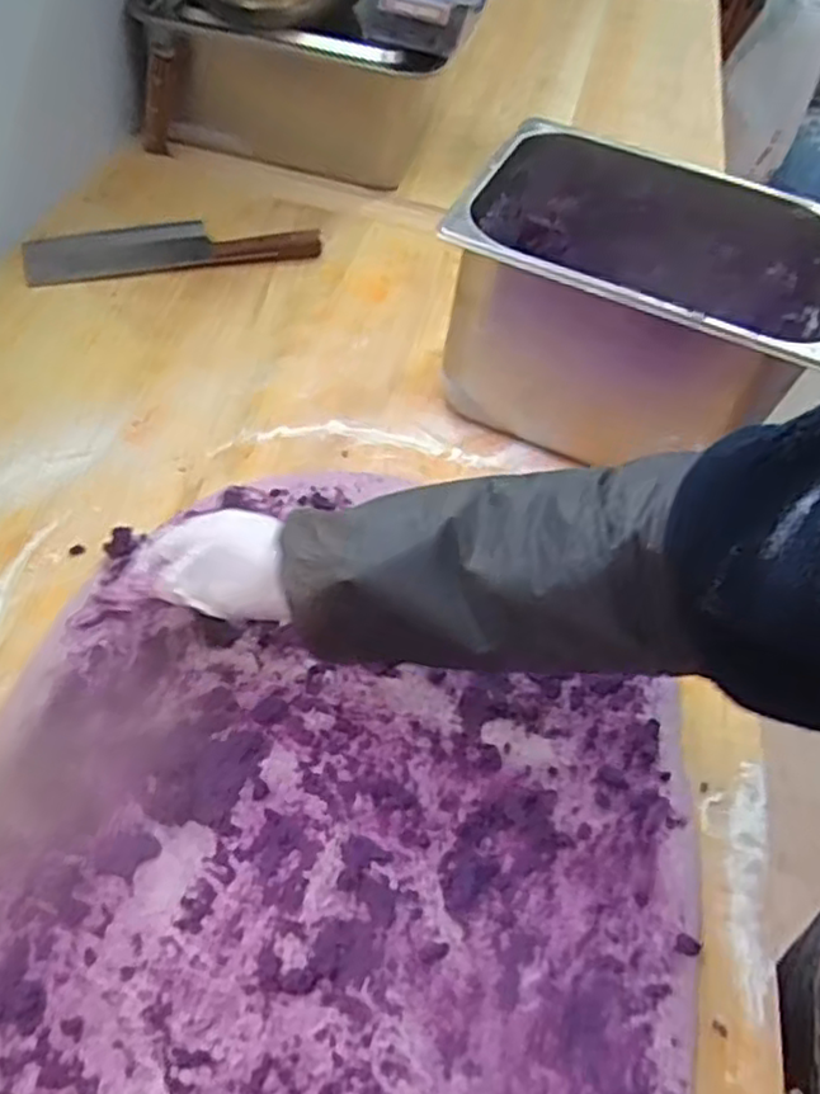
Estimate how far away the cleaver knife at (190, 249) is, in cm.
92.4
